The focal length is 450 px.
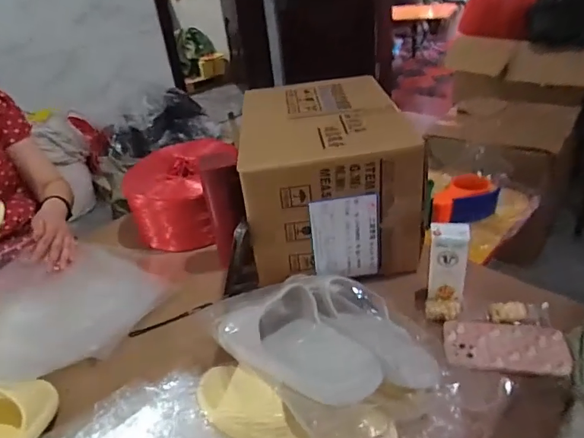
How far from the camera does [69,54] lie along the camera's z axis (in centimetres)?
225.9

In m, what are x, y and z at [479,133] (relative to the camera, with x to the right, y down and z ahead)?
(0.578, -0.263, 1.387)

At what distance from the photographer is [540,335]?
23.97 inches

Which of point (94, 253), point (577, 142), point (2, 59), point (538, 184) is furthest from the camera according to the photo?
point (2, 59)

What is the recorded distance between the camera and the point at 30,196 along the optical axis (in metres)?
1.094

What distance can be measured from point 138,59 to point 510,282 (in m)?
2.245

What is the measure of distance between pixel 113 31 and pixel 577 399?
246.9 cm

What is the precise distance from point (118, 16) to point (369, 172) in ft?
6.991

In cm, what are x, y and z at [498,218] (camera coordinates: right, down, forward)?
(39.8, -0.1, 86.8)

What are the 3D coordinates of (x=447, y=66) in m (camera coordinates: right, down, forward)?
(0.758, -0.747, 2.196)

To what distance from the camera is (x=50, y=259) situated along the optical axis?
0.889m

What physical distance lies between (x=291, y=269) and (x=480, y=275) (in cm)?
34.6

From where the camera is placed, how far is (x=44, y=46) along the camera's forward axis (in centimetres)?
218.4

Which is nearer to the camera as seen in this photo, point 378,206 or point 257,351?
point 257,351

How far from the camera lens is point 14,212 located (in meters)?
1.053

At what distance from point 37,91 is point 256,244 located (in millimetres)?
2059

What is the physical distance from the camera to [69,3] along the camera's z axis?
2149 millimetres

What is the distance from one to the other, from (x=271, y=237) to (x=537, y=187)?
92.1 cm

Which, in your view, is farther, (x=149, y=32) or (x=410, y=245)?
(x=149, y=32)

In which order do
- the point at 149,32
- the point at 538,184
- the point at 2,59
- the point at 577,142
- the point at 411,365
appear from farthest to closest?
the point at 149,32 → the point at 2,59 → the point at 577,142 → the point at 538,184 → the point at 411,365

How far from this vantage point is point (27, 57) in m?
2.166

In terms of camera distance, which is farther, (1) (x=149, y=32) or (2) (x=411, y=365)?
(1) (x=149, y=32)

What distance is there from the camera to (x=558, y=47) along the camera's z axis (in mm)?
1644
